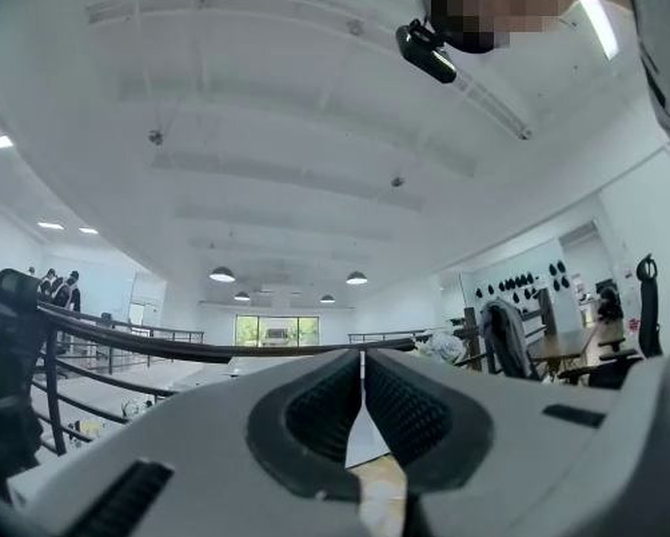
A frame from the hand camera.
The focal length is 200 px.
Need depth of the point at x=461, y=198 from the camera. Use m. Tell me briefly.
Estimated at 3.49 metres.
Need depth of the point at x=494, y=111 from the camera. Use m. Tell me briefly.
Estimated at 1.69 metres.
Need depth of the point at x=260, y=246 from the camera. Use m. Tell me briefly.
Estimated at 5.38 metres.
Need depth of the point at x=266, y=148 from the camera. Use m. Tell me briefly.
Estimated at 2.91 metres.
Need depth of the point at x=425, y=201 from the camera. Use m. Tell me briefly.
Estimated at 4.20 metres.
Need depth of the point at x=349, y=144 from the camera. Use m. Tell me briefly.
Estimated at 2.85 metres.
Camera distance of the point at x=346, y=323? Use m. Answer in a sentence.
Its depth is about 7.16 metres.
